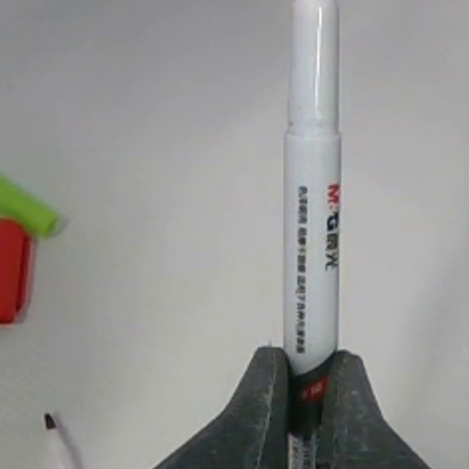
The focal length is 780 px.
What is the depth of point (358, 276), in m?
0.370
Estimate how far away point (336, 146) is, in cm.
12.8
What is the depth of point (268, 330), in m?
0.344
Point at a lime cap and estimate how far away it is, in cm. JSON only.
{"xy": [8, 194], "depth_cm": 31.7}
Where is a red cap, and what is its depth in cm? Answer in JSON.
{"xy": [8, 274], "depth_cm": 30.6}
